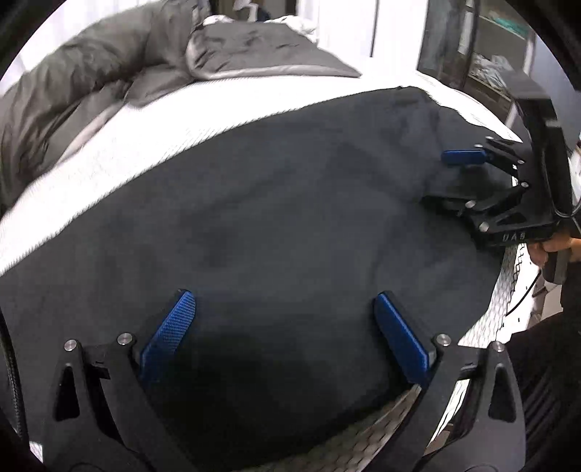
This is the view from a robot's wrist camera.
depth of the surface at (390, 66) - 0.643 metres.
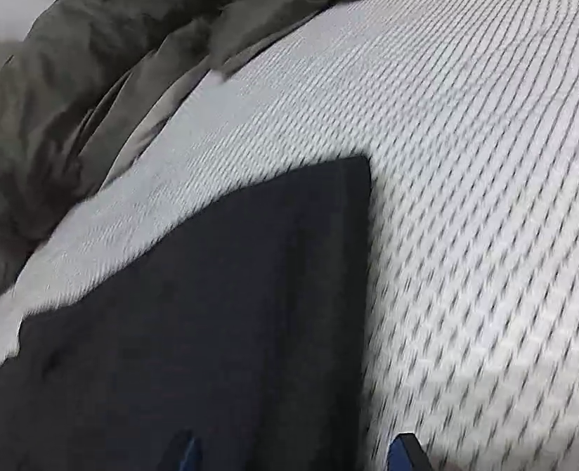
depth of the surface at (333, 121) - 0.309 metres.
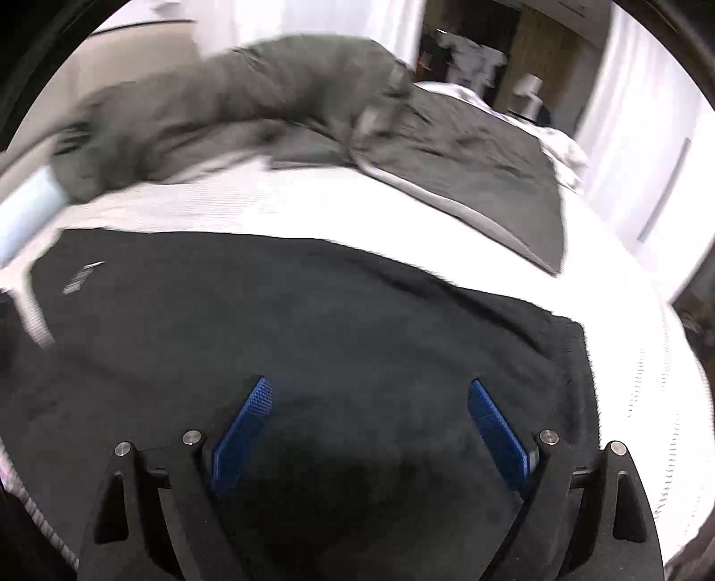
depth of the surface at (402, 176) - 0.477 metres.
